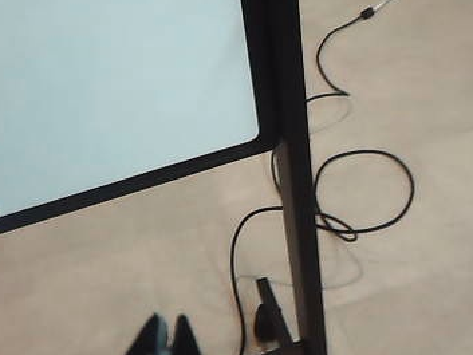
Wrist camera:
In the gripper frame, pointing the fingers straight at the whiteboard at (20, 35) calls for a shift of 13 cm to the left and 9 cm down.
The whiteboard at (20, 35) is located 32 cm from the end effector's fingertips.
